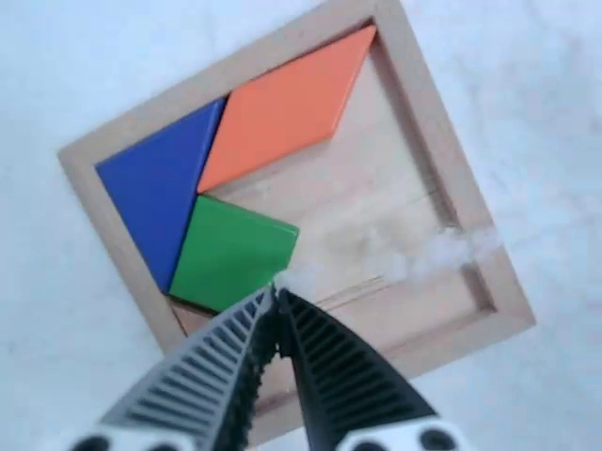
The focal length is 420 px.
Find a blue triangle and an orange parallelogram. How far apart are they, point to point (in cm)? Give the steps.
Blue triangle: pixel (154, 188), depth ≈ 14.9 cm
Orange parallelogram: pixel (282, 108), depth ≈ 14.4 cm
Gap in the image plane ≈ 5.2 cm
Depth gap = 14.9 - 14.4 = 0.5 cm
Total distance = √(gap in the image plane² + depth gap²) = √(5.2² + 0.5²) = 5.2 cm
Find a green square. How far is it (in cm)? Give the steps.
Pixel: (230, 250)
Edges: (214, 311), (250, 210)
Apparent span = √((250 - 214)² + (311 - 210)²) = 107 px
Real span ≈ 4.0 cm
Distance from the camera = focal length × real span / apparent span = 420 × 4.0 / 107 = 15.7 cm
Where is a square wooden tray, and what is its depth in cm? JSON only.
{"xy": [438, 140], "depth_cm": 14.5}
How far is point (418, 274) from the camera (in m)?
0.155
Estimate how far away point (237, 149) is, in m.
0.146
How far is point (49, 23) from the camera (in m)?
0.144
